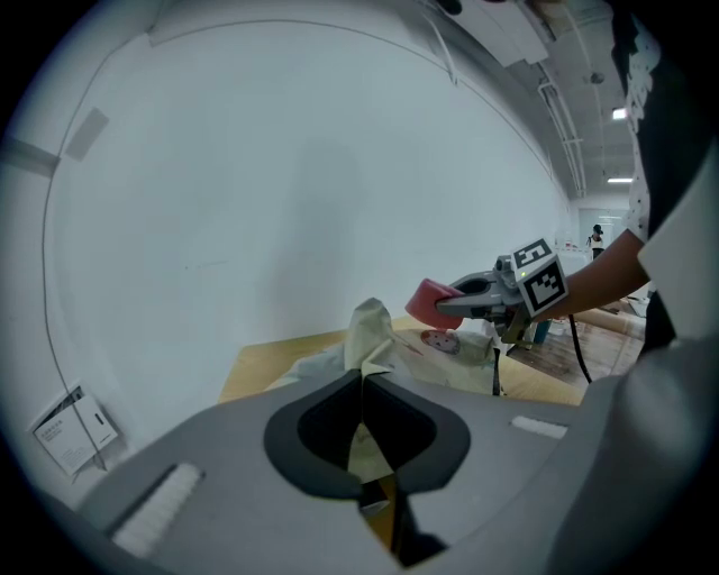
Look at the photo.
Determine whether the spot at x=408, y=289 or the spot at x=223, y=337 is closer to the camera. -> The spot at x=223, y=337 is the nearer one.
For this image, determine the depth of the spot at x=438, y=145. In cm, please. -> It's 57.3 centimetres away.
I want to know how far the spot at x=443, y=185 is from the spot at x=408, y=289. In cm, please. -> It's about 46.3 centimetres.
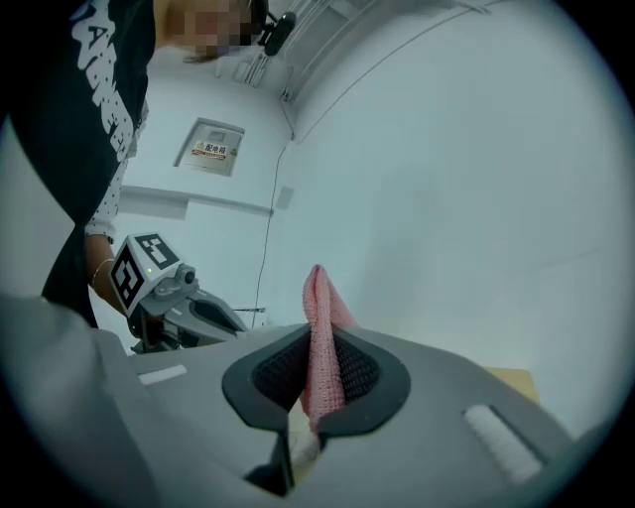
Determine whether the spot at x=336, y=115 or the spot at x=243, y=282 is closer to the camera. -> The spot at x=336, y=115 is the nearer one.
For this image, determine the depth of the spot at x=300, y=202. In cm, please. -> It's 101.7 centimetres away.
I want to know how far the spot at x=243, y=282 is from the spot at x=379, y=195. In cm, please. -> It's about 106.0 centimetres.
